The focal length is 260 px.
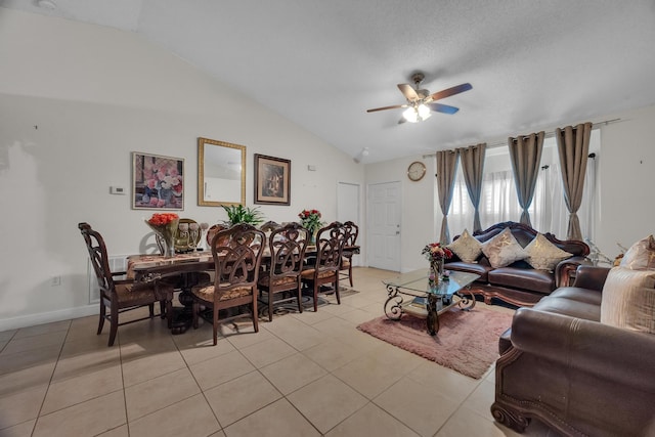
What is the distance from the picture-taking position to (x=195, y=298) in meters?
2.61

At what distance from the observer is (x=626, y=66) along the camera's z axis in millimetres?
2635

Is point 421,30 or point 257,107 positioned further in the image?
point 257,107

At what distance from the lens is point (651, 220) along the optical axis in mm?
3131

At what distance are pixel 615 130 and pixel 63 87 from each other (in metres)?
6.81

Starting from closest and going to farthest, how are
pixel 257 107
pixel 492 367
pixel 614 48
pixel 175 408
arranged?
pixel 175 408 < pixel 492 367 < pixel 614 48 < pixel 257 107

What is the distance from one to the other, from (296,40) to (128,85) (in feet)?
7.43

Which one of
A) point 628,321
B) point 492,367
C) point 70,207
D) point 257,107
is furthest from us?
point 257,107

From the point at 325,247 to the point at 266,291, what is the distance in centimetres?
94

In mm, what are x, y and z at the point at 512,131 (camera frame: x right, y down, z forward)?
(2949, -1389, 4137)

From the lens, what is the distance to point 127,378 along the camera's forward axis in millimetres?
1918

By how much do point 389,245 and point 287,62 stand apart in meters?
4.09

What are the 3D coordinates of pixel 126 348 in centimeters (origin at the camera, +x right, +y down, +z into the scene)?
(-182, 117, 234)

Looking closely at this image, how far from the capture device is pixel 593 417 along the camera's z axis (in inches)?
49.0

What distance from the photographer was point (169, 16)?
3107 millimetres

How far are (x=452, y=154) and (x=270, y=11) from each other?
3718mm

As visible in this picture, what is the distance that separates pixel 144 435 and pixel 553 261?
4437 millimetres

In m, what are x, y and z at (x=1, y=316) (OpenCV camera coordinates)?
(-3.41, 1.03, 2.71)

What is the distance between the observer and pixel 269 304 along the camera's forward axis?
290 cm

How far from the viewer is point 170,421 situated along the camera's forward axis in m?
1.51

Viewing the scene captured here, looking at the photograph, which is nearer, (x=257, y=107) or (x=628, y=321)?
(x=628, y=321)

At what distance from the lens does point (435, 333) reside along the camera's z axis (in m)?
2.55

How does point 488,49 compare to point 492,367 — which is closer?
point 492,367
